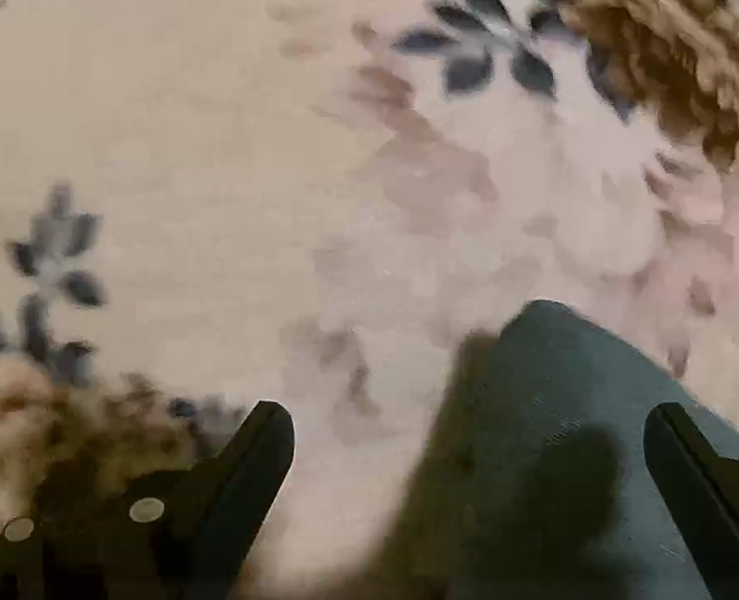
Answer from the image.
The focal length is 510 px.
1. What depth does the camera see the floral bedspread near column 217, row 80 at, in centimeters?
16.9
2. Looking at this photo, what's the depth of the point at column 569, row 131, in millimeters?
179
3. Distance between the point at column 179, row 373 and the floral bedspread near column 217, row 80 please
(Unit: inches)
4.1
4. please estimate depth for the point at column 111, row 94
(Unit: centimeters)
16.4
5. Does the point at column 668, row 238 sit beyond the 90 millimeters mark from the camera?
yes
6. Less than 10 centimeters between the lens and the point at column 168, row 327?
no
